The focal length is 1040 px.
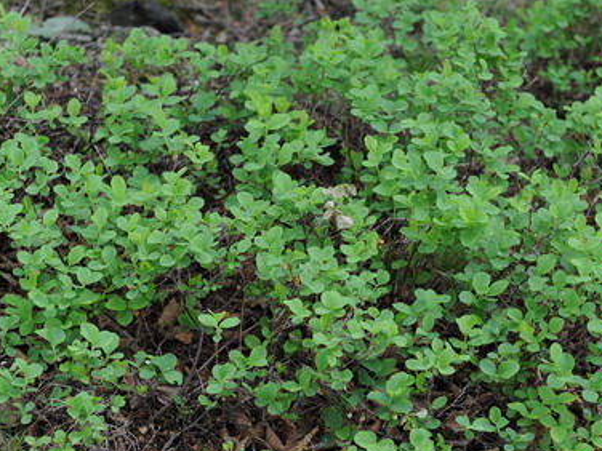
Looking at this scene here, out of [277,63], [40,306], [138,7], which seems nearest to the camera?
[40,306]

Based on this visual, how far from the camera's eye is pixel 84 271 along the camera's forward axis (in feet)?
10.9

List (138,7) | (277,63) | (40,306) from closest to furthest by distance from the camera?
(40,306) → (277,63) → (138,7)

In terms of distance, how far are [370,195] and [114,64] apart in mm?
1138

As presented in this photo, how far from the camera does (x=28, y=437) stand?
120 inches

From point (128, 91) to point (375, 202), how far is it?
40.0 inches

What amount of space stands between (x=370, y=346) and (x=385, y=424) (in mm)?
378

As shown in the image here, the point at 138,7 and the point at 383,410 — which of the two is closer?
the point at 383,410

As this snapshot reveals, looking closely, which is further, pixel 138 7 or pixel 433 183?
pixel 138 7

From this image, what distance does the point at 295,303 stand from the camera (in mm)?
3189

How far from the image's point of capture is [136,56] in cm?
422

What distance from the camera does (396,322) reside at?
3.42 metres

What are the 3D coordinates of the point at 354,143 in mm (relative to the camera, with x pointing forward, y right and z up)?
(4157, 215, 329)

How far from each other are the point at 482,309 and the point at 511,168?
0.60 m

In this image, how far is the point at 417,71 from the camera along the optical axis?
15.1 ft

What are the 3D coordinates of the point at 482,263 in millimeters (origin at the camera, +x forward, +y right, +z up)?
(3553, 623, -129)

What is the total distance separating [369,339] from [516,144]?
1.29 m

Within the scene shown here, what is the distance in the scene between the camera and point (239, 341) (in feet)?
11.8

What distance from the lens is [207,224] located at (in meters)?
3.54

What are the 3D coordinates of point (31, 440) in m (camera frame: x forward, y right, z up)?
(3.04, -0.78, -0.62)

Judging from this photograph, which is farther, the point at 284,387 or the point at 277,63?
the point at 277,63

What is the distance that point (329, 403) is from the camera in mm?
3371

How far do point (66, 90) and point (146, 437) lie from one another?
5.32 feet
